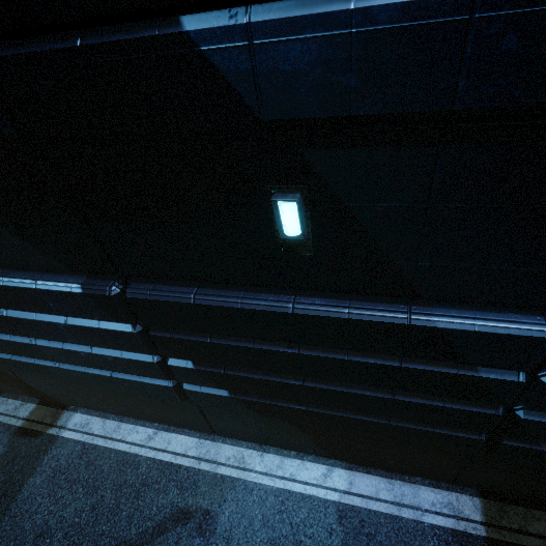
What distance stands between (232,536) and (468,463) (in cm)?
543

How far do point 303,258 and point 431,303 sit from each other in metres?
1.75

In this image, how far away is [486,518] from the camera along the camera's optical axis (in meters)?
7.07

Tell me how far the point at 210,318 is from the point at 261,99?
3.26 metres

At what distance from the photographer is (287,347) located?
5.19m

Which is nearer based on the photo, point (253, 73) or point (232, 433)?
point (253, 73)

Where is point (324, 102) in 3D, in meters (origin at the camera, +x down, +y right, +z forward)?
(-1.36, 0.42, 2.65)

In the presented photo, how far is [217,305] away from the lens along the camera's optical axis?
482 cm

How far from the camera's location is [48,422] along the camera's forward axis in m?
10.3

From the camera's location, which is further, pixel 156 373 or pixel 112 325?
pixel 156 373

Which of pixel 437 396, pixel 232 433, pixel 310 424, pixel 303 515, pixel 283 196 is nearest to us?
pixel 283 196

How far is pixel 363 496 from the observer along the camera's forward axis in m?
7.70

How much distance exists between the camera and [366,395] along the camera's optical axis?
18.0 ft

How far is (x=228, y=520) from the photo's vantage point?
7.75 metres

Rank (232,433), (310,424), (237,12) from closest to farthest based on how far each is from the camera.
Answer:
(237,12) < (310,424) < (232,433)

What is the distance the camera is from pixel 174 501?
8200 millimetres

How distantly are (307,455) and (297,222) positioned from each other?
23.7 feet

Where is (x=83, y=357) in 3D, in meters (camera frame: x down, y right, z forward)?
(1.85, -4.11, 7.27)

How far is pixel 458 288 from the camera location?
3.81 metres

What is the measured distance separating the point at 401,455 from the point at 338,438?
1.40m

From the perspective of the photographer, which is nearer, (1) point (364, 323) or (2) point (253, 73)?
(2) point (253, 73)

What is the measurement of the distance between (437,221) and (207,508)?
27.6 feet

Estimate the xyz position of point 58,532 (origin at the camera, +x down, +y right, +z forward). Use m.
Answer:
(6.28, -5.18, 8.09)
